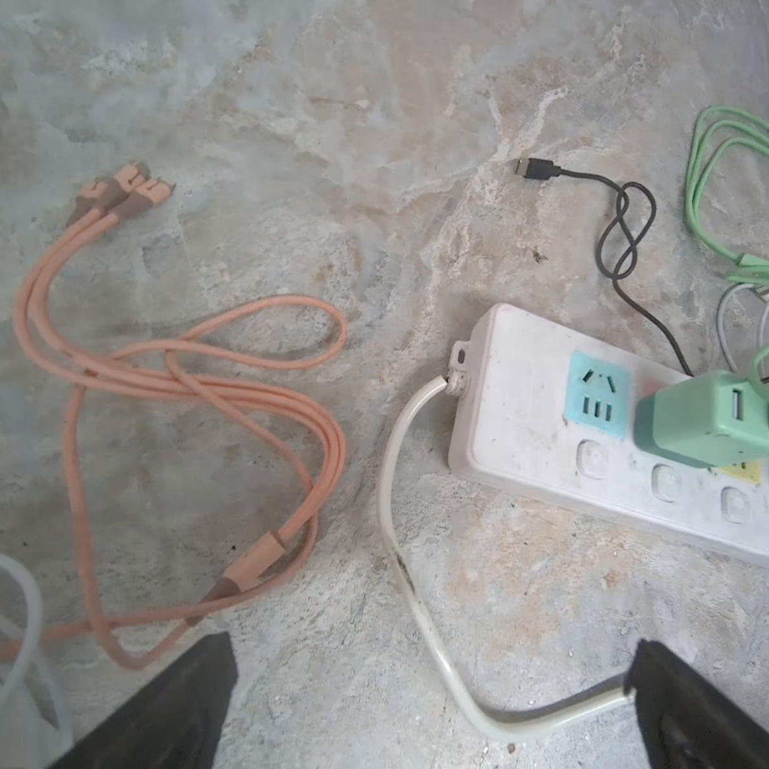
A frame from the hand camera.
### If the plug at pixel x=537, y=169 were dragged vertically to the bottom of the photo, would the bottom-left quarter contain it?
no

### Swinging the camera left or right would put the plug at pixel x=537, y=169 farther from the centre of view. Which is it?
left

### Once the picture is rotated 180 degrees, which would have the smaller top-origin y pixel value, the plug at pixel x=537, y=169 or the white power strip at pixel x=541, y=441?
the white power strip

